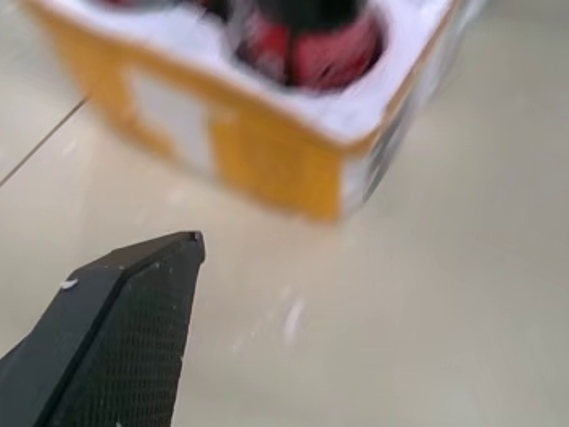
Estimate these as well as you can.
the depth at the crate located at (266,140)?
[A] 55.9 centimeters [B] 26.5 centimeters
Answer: [B]
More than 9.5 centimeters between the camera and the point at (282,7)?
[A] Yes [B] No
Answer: [A]
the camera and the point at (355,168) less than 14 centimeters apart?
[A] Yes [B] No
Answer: [B]
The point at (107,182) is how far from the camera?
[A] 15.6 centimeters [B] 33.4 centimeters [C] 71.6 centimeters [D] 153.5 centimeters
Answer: [B]
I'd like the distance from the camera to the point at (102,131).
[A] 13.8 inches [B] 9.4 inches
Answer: [A]
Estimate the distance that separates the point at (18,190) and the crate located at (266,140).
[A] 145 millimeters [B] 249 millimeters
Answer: [A]
